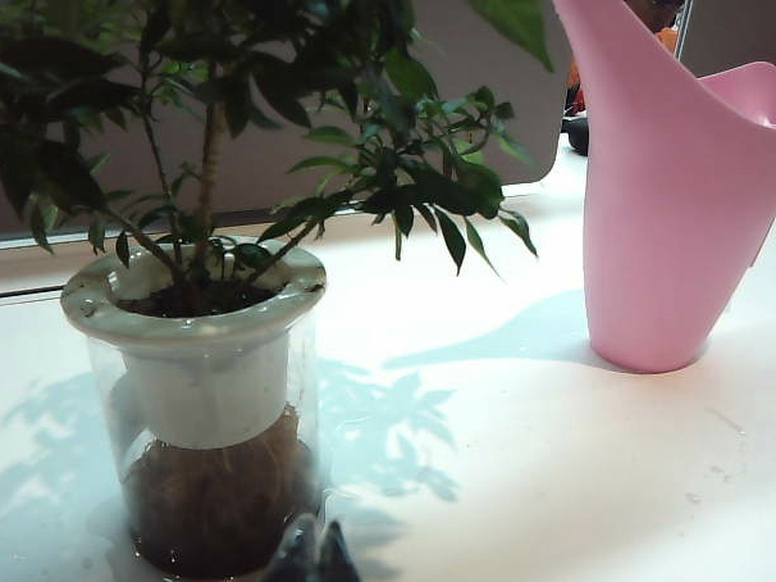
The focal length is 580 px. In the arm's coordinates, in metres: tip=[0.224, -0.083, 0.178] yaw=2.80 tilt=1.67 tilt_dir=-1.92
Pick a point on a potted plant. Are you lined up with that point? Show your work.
Potted plant: at (205, 423)
Going straight down, the gripper lands: below the image
Gap right in the image ≈ -0.066 m
Gap up in the image ≈ 0.135 m
Image right, in the arm's axes = (cos(yaw), sin(yaw)) = (cos(2.80), sin(2.80)) = (-0.942, 0.335)
Image up, in the arm's axes = (-sin(yaw), cos(yaw)) = (-0.335, -0.942)
Move = gap right × image right + gap up × image up = -0.066 × (-0.942, 0.335) + 0.135 × (-0.335, -0.942) = (0.017, -0.149) m
Goal = tip + move = (0.224, -0.083) + (0.017, -0.149) = (0.241, -0.232) m
Distance to move = √(0.017² + (-0.149)²) = 0.150 m
Lined up (within 0.02 m)? 0.150 ≥ 0.02, so no
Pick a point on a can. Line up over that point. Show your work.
Can: at (667, 218)
Going straight down, the gripper lands: below the image
Gap right in the image ≈ 0.192 m
Gap up in the image ≈ 0.294 m
Image right, in the arm's axes = (cos(yaw), sin(yaw)) = (cos(2.80), sin(2.80)) = (-0.942, 0.335)
Image up, in the arm's axes = (-sin(yaw), cos(yaw)) = (-0.335, -0.942)
Move = gap right × image right + gap up × image up = 0.192 × (-0.942, 0.335) + 0.294 × (-0.335, -0.942) = (-0.279, -0.213) m
Goal = tip + move = (0.224, -0.083) + (-0.279, -0.213) = (-0.055, -0.296) m
Distance to move = √((-0.279)² + (-0.213)²) = 0.351 m
Lined up already (within 0.02 m)? 0.351 ≥ 0.02, so no
